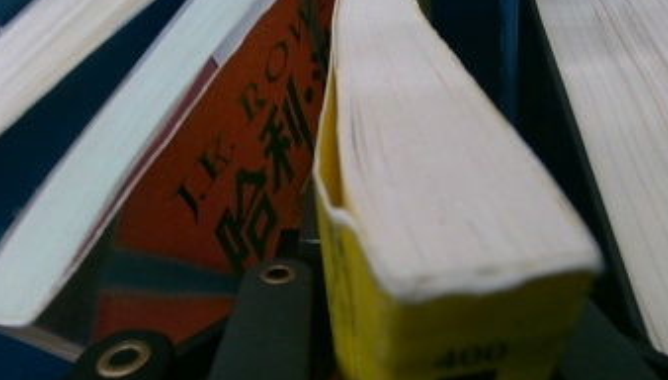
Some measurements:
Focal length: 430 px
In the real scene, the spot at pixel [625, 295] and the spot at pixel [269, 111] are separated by 84 mm, point to point.
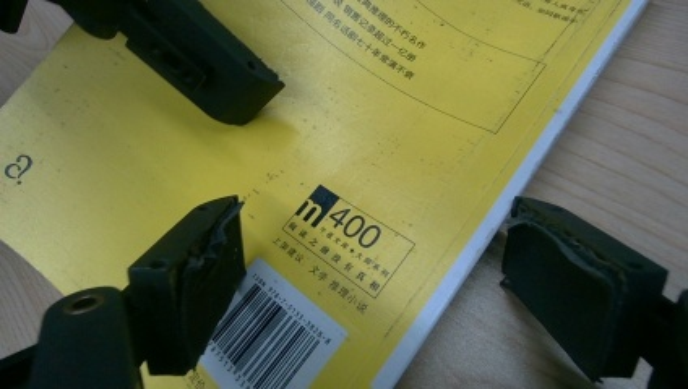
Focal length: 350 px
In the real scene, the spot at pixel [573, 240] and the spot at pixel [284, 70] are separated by 105 mm, point to point.
